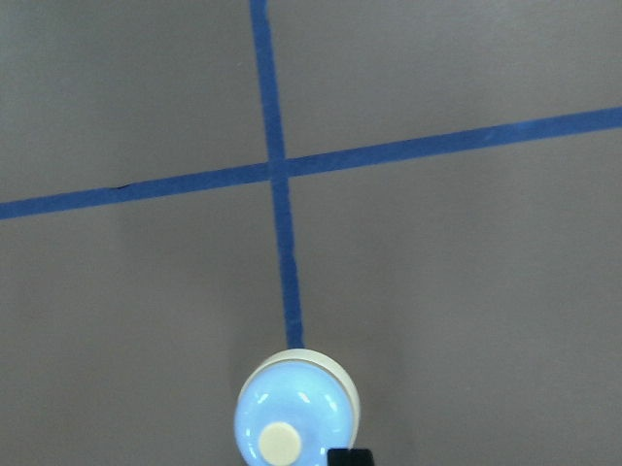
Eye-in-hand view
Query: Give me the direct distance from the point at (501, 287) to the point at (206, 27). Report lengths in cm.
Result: 21.1
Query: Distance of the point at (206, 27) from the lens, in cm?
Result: 24.9
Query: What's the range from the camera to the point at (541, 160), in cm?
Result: 22.1
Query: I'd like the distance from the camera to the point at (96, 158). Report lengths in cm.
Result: 26.2
